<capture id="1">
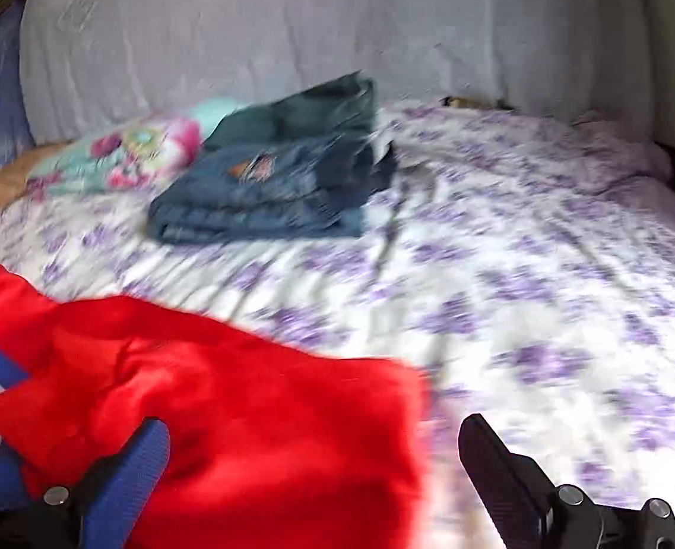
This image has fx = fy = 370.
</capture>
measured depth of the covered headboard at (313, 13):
72.0 centimeters
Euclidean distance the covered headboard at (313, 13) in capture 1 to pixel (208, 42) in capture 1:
28.8 centimeters
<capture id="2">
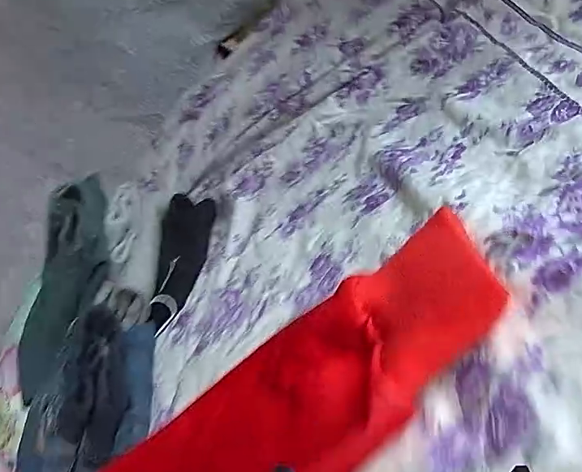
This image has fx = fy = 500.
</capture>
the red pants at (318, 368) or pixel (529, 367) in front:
Pixel (529, 367)
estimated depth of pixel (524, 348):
14.8 centimeters
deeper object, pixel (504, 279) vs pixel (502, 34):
Pixel (502, 34)
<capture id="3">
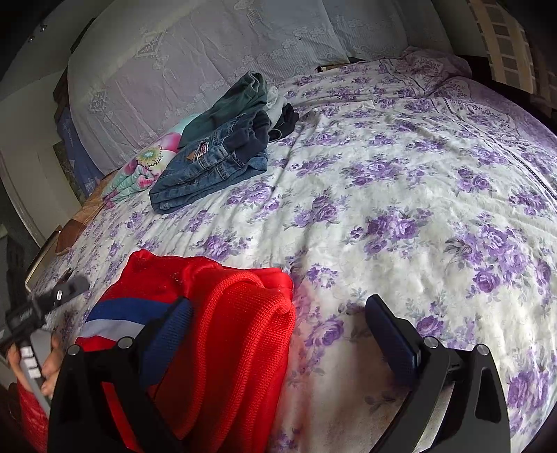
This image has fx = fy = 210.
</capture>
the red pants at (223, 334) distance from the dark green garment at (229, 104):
47.5 centimeters
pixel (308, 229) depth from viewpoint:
18.3 centimeters
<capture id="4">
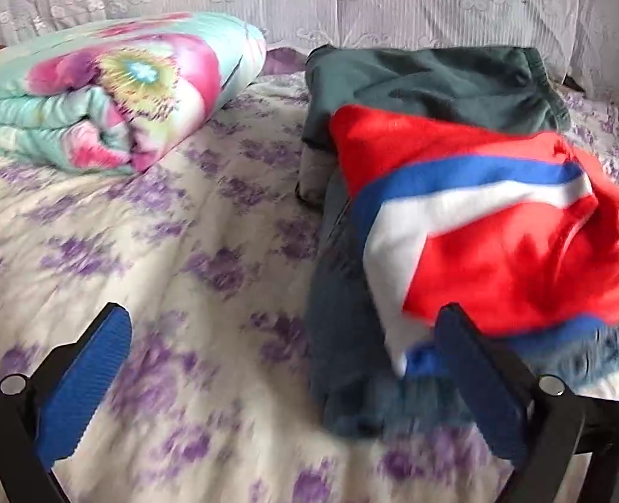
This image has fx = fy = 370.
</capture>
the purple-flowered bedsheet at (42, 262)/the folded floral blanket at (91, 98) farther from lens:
The folded floral blanket
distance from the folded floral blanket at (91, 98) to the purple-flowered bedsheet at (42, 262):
16.2 centimeters
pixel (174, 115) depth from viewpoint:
31.4 centimeters
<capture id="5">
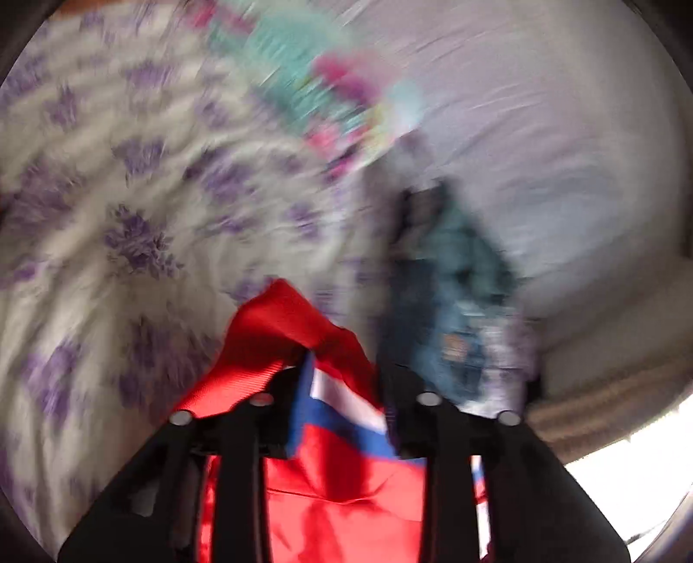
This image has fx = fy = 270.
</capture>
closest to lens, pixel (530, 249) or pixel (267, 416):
Pixel (267, 416)
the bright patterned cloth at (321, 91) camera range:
27.3 centimeters
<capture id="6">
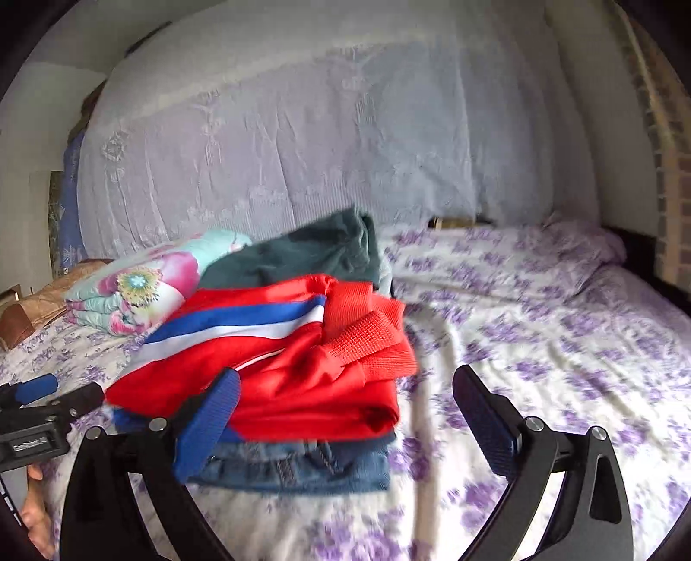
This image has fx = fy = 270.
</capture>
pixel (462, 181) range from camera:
52.8 centimeters
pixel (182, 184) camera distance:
66.0 centimeters
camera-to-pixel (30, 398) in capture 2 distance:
52.9 centimeters
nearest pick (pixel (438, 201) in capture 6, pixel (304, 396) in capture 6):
Pixel (304, 396) in capture 6
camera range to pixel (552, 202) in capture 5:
57.4 centimeters
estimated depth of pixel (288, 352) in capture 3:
10.7 centimeters
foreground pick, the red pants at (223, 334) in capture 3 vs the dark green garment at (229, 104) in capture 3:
The red pants
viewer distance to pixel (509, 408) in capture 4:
7.0 centimeters
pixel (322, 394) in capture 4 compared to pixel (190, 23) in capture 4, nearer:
Pixel (322, 394) in capture 4
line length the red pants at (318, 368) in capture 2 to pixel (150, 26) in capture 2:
63.7 centimeters
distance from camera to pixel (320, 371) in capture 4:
15.7 centimeters
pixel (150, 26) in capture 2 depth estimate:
67.8 centimeters
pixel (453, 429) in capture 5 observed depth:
6.3 centimeters
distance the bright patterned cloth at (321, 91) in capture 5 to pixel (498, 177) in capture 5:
57.3 centimeters
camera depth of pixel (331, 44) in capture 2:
56.1 centimeters
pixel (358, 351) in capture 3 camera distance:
9.3 centimeters
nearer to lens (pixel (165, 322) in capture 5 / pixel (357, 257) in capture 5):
Pixel (165, 322) in capture 5
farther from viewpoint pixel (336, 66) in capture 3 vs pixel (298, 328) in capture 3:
Pixel (336, 66) in capture 3
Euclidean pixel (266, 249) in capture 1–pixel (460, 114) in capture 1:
58.6 centimeters
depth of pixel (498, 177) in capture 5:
61.0 centimeters
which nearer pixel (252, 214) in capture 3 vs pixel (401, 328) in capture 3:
Pixel (401, 328) in capture 3
